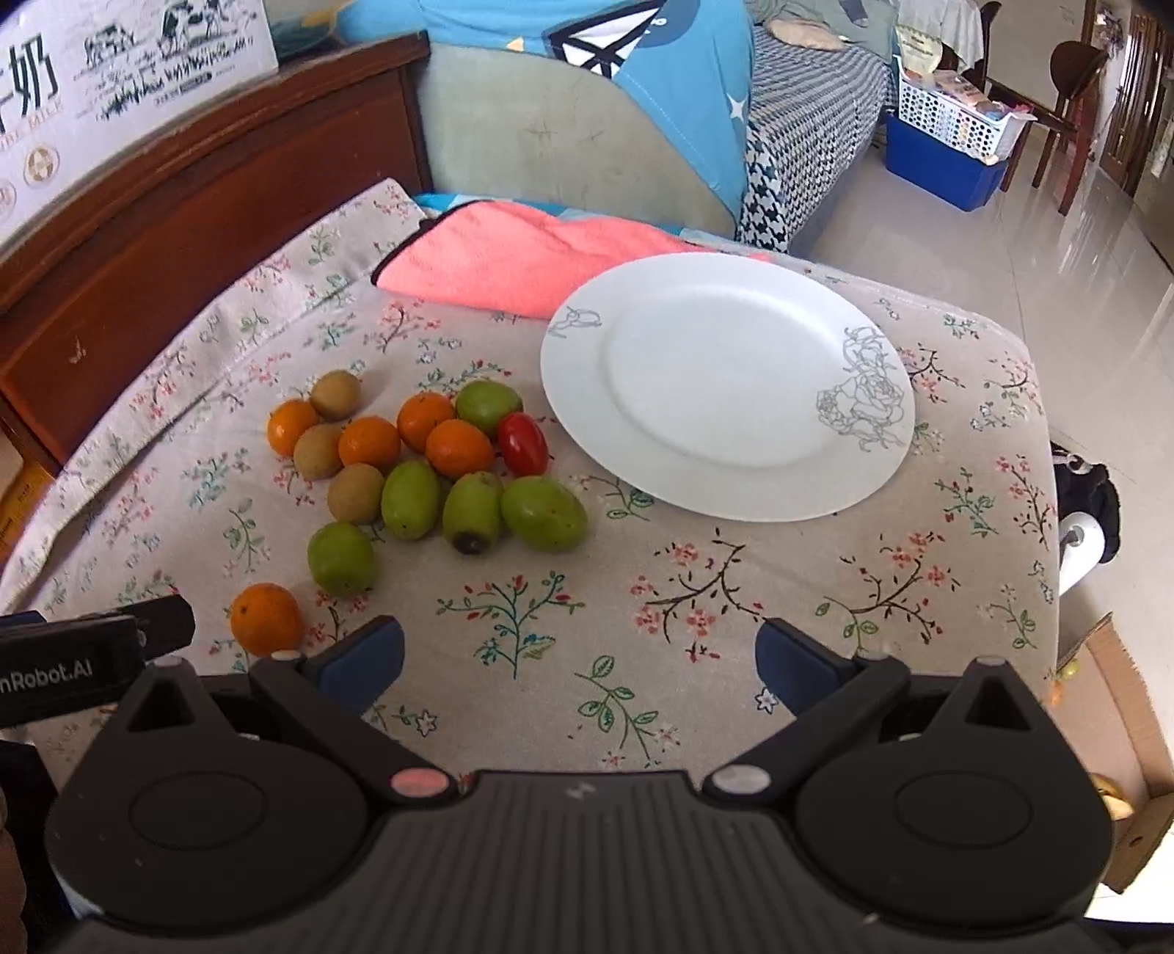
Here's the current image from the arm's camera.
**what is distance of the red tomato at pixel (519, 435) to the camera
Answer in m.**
0.25 metres.

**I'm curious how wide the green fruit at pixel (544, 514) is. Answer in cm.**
4 centimetres.

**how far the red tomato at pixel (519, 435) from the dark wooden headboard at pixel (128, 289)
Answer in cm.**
32 centimetres.

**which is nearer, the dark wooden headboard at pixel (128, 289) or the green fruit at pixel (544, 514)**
The green fruit.

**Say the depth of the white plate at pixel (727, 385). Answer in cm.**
28 centimetres.

